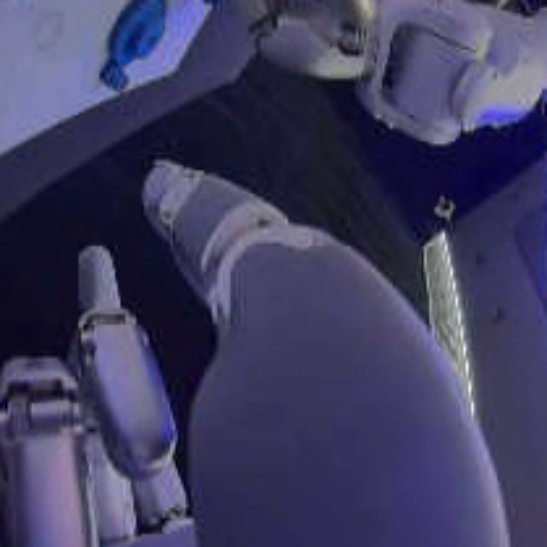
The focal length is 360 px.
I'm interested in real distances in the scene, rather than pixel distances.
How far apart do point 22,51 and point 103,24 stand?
3.05 inches

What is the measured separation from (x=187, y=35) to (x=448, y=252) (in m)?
2.68

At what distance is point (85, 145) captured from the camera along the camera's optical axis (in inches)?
14.11

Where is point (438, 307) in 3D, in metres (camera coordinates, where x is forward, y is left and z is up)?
(2.450, -1.190, -0.169)

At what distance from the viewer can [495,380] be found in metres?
1.89

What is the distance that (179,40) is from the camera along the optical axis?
0.36 m

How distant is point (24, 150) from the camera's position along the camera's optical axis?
248 millimetres

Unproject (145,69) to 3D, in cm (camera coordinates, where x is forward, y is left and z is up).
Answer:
(34.4, 12.9, 18.0)

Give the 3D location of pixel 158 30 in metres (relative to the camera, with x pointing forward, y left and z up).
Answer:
(0.261, 0.087, 0.164)

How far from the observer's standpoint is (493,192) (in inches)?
104.51

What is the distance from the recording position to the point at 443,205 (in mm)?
2775

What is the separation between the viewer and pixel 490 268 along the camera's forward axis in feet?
7.71

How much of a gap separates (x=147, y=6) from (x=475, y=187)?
9.865 feet

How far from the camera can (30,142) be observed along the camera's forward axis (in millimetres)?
248

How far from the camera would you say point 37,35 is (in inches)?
6.40
